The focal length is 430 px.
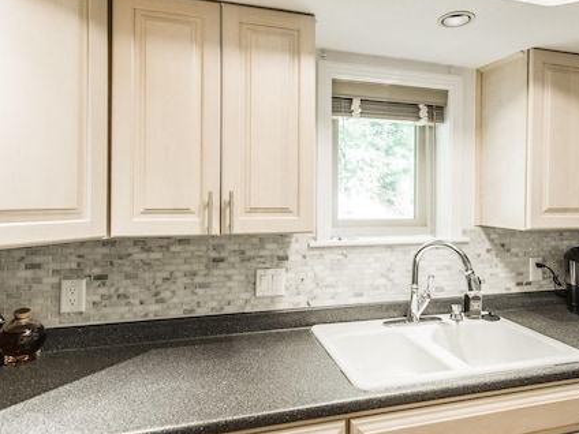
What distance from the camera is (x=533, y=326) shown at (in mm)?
1693

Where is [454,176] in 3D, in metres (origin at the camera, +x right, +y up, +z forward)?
(0.77, 0.19, 1.94)

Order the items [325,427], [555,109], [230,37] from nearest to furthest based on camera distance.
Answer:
[325,427] < [230,37] < [555,109]

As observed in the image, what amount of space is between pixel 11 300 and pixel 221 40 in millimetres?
1085

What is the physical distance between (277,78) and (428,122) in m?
0.88

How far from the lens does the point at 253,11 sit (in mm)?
1399

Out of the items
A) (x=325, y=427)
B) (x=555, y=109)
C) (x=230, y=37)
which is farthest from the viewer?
(x=555, y=109)

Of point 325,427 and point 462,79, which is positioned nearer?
point 325,427

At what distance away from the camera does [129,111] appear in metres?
1.35

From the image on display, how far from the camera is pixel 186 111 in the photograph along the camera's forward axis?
54.2 inches

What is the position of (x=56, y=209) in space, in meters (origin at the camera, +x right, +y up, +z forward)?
(-0.59, 0.02, 1.22)

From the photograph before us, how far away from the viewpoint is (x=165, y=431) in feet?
3.45

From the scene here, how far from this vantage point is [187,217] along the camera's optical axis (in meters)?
1.39

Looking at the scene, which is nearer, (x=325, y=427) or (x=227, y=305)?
(x=325, y=427)

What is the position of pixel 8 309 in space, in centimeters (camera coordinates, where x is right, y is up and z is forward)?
(-89, -29, 157)

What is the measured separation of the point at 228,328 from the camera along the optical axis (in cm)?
172

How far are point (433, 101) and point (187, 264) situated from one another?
129 centimetres

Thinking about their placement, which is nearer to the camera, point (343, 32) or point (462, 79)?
point (343, 32)

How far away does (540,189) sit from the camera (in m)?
1.65

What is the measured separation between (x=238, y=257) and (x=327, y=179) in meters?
0.48

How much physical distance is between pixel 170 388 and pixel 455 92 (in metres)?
1.66

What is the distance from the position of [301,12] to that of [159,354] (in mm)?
1231

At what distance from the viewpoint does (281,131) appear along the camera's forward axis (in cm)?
144
